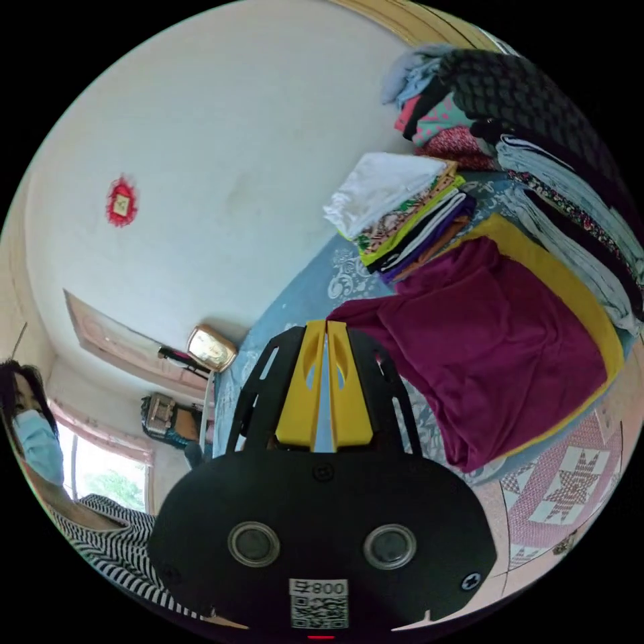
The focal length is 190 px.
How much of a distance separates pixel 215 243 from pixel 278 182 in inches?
22.80

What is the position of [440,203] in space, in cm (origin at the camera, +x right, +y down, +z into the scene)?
(35.1, -37.9, 43.6)

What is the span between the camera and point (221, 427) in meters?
1.425

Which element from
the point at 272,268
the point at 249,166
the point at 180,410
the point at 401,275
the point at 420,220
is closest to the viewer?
the point at 420,220

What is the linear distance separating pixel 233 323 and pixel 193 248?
0.777 m

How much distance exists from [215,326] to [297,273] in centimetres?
97.4

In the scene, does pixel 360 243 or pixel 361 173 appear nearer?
pixel 360 243

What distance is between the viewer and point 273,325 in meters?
1.337

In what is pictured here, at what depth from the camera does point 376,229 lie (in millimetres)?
491

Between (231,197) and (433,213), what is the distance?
106.8 cm

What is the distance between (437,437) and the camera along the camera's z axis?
0.365m

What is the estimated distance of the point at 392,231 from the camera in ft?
1.660

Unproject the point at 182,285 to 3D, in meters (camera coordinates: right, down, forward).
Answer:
(-1.153, -0.350, 1.254)

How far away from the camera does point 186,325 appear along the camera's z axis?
157.6 cm

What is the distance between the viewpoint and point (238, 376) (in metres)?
1.513

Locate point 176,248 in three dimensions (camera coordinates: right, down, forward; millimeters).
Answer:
(-1050, -566, 1022)

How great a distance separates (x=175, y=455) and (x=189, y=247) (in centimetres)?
444.8

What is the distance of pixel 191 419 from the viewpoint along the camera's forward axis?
2945 millimetres

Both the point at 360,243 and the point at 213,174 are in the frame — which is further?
the point at 213,174

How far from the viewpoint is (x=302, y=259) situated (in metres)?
1.282

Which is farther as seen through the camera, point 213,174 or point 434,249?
point 213,174

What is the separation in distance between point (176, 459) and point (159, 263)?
4.265 meters

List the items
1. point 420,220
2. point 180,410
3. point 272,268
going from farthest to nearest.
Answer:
point 180,410, point 272,268, point 420,220
